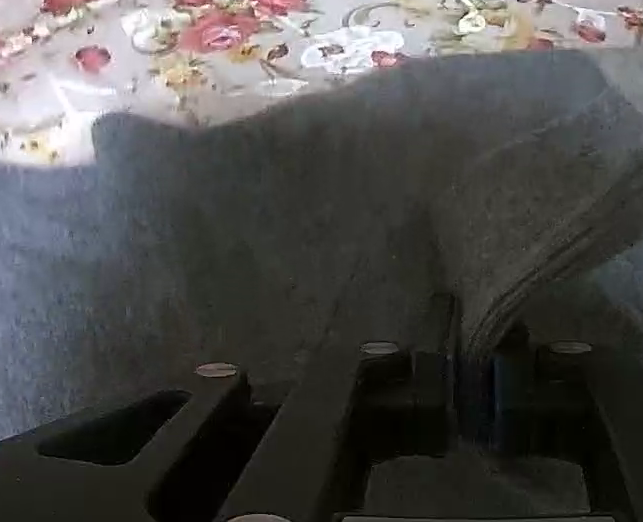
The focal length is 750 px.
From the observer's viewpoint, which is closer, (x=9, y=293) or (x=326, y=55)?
(x=9, y=293)

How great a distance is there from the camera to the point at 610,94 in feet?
0.688

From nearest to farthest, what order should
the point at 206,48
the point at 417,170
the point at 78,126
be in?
the point at 417,170 → the point at 78,126 → the point at 206,48

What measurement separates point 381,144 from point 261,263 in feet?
0.160

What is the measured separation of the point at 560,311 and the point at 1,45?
208mm

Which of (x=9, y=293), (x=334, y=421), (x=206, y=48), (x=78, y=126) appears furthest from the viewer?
(x=206, y=48)

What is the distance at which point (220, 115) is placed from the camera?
21.9 cm

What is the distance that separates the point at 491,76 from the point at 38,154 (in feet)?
0.452

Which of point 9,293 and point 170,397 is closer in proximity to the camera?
point 170,397

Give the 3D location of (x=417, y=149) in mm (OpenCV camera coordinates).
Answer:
(25, -29, 194)

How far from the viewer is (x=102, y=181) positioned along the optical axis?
0.187 m

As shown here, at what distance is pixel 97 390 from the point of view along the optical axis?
0.503 feet

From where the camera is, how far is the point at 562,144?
17.4cm

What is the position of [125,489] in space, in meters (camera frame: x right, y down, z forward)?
(-0.021, 0.024, 0.075)

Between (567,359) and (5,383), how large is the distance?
0.390 ft

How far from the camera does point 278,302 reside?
0.544 ft

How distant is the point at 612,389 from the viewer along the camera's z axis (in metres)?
0.088

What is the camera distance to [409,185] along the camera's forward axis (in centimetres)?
18.6

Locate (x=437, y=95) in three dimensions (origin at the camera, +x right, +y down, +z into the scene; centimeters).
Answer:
(3.3, -4.7, 20.7)

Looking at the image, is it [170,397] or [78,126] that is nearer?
[170,397]

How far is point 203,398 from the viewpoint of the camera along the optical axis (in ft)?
0.302

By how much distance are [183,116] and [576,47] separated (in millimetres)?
135

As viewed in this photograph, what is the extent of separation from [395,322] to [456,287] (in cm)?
1.4
